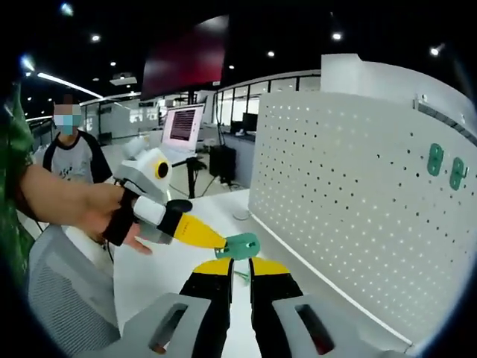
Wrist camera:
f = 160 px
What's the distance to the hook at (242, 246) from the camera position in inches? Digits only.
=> 5.6
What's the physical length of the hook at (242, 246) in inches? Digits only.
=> 1.7
